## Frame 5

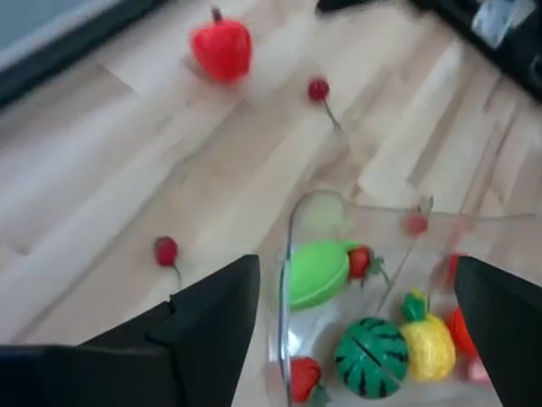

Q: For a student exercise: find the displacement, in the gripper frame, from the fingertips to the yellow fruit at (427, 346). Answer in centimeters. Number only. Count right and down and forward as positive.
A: +7.7, +16.4, +15.8
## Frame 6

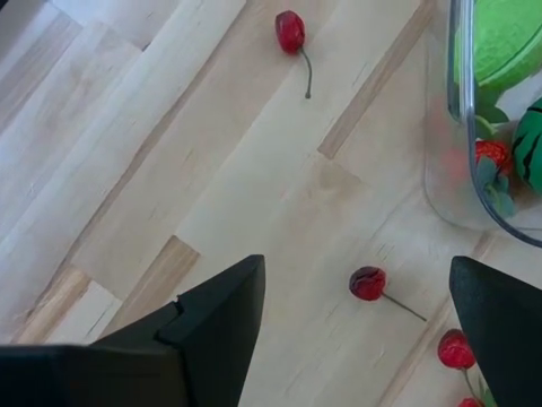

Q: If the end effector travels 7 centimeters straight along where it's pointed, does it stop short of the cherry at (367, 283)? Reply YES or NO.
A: YES.
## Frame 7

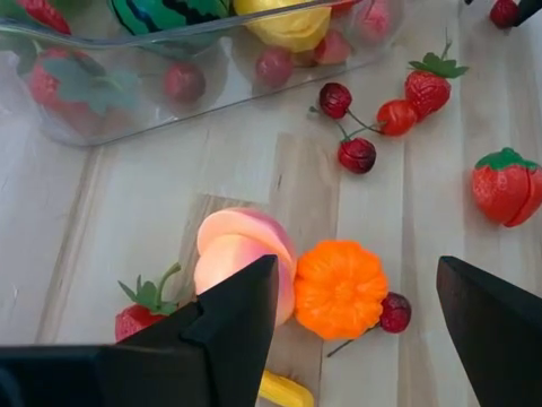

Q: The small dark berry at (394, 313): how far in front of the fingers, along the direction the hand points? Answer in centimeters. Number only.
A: 7.2
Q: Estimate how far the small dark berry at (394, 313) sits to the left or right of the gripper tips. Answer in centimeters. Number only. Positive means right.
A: +2.7
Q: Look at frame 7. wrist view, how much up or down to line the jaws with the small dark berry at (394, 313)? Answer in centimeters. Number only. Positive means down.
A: +6.7
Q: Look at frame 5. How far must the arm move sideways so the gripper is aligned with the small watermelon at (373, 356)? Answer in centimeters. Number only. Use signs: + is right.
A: +2.5
